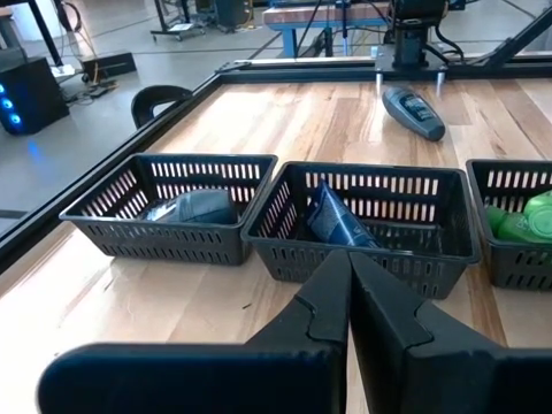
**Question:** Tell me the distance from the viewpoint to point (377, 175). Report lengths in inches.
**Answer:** Around 12.5 in.

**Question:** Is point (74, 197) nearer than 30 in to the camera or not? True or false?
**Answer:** True.

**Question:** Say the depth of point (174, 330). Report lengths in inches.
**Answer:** Around 10.8 in.

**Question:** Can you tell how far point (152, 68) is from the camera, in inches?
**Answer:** Its depth is about 202.9 in.

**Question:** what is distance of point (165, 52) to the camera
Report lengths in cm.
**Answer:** The camera is 558.3 cm from point (165, 52).

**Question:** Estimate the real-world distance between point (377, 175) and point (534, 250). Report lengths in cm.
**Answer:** I get 13.6 cm.

